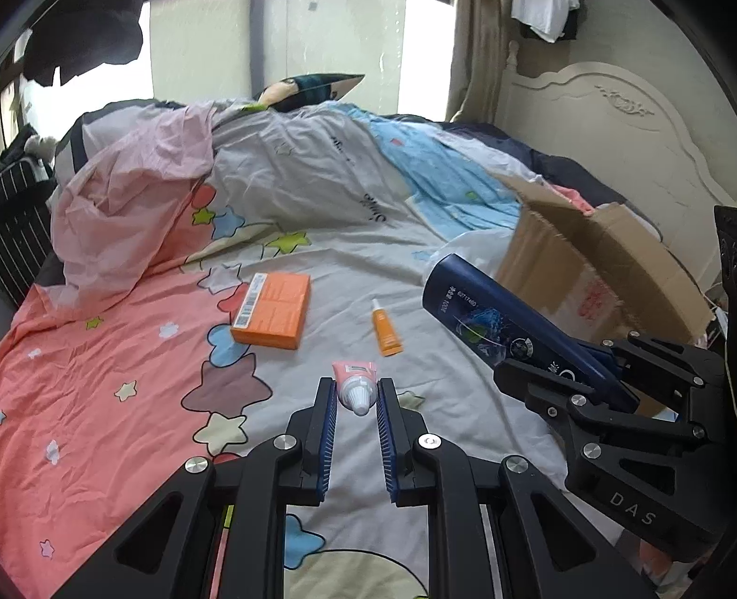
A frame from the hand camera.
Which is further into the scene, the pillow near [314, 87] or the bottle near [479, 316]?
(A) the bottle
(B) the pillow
B
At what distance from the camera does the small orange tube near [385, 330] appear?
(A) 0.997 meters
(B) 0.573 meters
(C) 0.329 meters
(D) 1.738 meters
C
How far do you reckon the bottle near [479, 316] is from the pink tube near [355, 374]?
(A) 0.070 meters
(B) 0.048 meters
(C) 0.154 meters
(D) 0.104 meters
A
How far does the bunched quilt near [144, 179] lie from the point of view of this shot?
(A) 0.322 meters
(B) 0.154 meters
A
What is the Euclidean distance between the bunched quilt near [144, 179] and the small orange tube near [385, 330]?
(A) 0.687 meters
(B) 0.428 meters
B
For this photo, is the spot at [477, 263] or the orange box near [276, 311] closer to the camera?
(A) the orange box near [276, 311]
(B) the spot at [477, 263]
A
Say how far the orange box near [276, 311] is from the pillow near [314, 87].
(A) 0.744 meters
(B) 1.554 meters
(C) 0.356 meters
A
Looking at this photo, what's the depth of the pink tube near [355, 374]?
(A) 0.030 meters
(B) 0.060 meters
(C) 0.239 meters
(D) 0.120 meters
D
